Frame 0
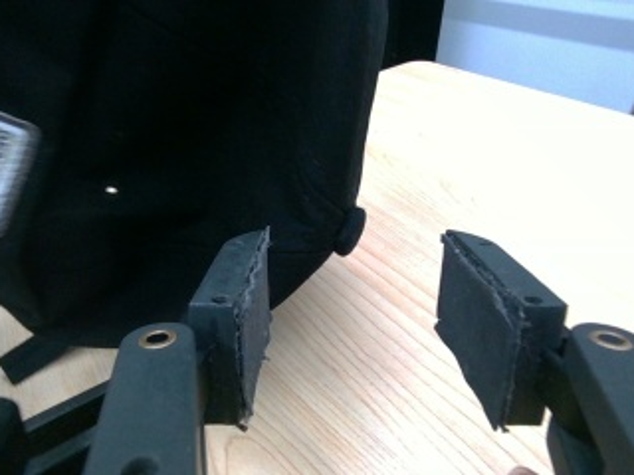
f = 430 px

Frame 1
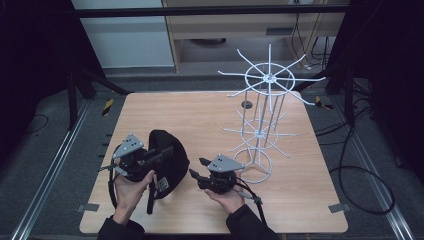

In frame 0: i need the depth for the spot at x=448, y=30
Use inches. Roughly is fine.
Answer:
55
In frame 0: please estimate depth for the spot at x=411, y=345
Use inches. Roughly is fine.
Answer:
9
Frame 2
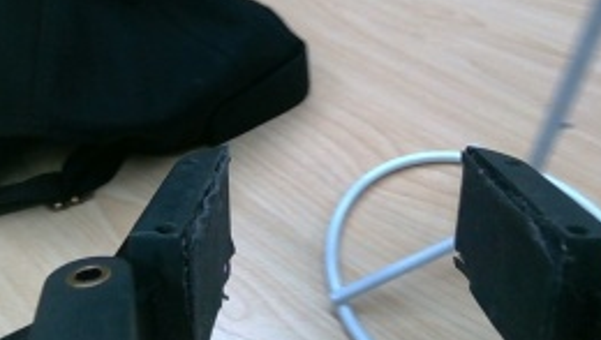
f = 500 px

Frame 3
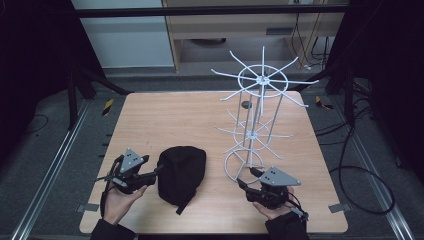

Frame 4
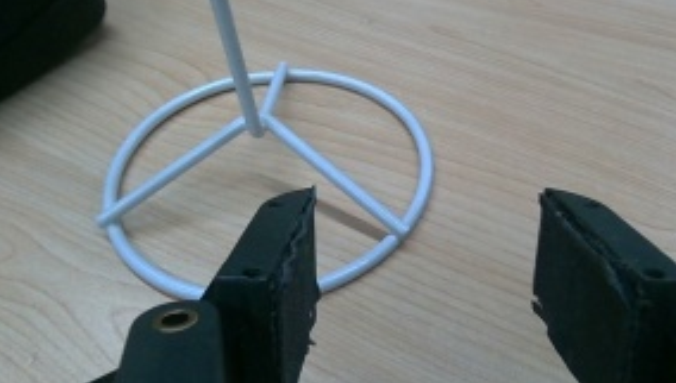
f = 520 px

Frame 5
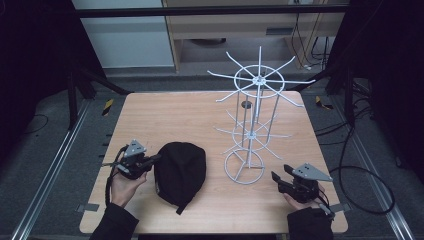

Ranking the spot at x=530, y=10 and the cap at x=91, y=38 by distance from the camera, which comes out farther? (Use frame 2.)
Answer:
spot at x=530, y=10
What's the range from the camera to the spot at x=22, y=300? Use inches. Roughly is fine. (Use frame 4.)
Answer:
7
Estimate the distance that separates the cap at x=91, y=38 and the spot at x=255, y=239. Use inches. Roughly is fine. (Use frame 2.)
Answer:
5
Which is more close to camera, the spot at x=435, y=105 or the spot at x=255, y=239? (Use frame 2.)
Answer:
spot at x=255, y=239
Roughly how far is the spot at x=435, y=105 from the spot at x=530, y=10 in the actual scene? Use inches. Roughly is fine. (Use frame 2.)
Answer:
6
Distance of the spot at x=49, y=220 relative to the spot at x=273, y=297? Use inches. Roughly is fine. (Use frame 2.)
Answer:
5
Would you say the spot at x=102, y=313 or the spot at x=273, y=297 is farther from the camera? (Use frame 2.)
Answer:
spot at x=273, y=297
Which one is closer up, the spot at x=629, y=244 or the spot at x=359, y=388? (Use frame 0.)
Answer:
spot at x=359, y=388
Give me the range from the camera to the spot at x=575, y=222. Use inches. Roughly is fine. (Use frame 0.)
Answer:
11
